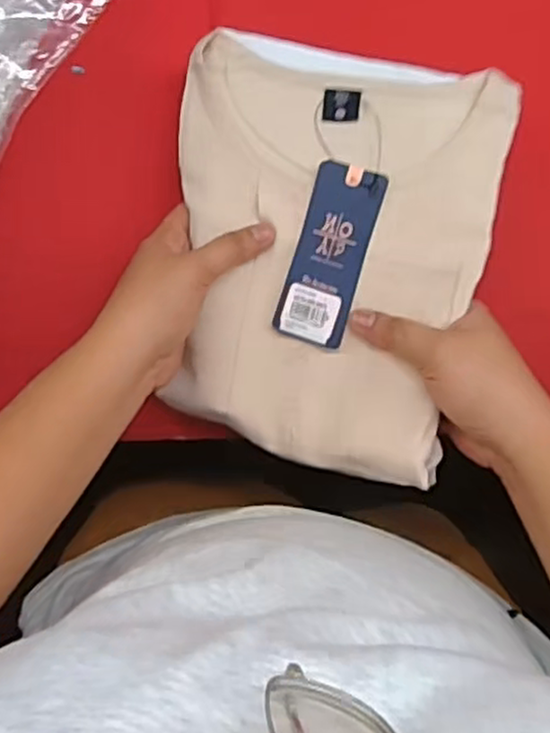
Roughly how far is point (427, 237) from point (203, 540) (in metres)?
0.229

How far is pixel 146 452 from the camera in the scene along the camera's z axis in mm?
755

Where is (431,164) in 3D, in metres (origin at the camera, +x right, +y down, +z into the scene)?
(0.102, -0.134, 0.445)

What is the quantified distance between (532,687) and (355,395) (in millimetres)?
215

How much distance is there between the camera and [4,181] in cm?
49.6

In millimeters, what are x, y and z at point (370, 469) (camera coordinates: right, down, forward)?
(60, 60, 471)

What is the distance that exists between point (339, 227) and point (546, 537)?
21.5cm

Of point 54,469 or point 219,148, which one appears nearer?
point 54,469

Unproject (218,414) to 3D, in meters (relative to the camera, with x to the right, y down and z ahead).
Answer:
(-0.040, 0.030, 0.501)

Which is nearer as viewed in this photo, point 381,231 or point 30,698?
point 30,698

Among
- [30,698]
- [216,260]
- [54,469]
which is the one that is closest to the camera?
[30,698]

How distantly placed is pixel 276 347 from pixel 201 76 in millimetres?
193

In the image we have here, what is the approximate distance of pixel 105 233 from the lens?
52.9cm

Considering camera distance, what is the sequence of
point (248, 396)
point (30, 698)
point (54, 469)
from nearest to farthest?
point (30, 698) → point (54, 469) → point (248, 396)

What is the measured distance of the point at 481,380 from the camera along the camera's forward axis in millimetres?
420

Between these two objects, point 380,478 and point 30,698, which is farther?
point 380,478

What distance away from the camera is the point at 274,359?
484 mm

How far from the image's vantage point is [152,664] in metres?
0.256

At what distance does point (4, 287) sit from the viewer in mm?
526

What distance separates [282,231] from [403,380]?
0.124m

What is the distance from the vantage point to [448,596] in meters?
0.397

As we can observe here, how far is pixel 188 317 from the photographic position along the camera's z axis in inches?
17.16

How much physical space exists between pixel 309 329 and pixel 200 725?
0.270m
